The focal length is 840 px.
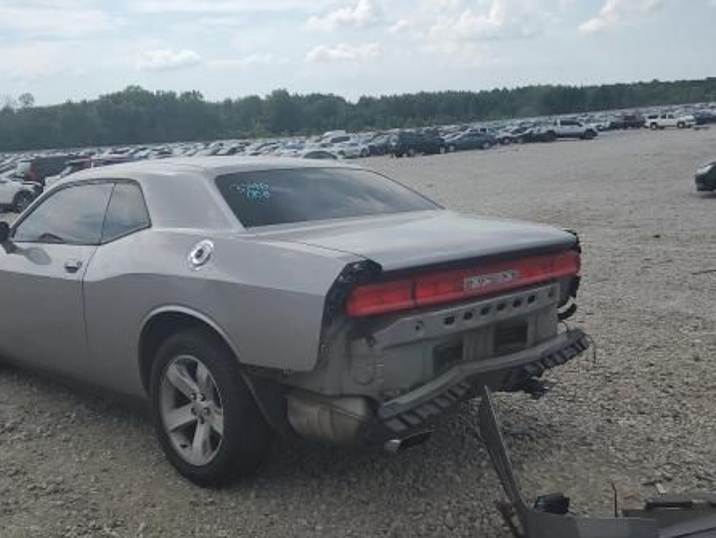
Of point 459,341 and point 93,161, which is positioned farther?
point 93,161

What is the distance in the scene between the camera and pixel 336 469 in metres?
4.20

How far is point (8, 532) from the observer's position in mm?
3641

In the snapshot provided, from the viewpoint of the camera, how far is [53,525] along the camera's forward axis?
3696mm

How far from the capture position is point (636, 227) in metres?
13.4

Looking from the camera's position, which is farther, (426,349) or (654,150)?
(654,150)

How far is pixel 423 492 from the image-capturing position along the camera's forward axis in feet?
12.8

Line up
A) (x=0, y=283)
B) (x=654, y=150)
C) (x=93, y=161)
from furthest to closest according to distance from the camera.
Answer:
(x=654, y=150) → (x=93, y=161) → (x=0, y=283)

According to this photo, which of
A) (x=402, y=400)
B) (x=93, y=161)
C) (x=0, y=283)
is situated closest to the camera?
(x=402, y=400)

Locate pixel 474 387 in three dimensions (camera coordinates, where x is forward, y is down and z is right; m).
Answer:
(3.72, 0.53, 0.51)

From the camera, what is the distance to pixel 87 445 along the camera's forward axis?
4.63m

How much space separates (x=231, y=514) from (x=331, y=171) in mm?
2114

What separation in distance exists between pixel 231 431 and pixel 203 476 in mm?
351

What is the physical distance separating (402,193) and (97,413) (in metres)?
2.33

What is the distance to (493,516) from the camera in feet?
12.0

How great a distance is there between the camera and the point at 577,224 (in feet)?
47.0

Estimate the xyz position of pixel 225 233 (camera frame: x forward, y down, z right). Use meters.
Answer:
(3.94, -0.17, -0.63)

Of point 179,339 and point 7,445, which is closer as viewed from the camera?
point 179,339

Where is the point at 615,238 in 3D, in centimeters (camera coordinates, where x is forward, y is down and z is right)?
(1229, -43, 369)

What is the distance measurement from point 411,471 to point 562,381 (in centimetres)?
174

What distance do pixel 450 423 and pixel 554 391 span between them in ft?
3.07

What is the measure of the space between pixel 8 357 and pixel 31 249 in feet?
2.71

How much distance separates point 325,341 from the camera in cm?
335
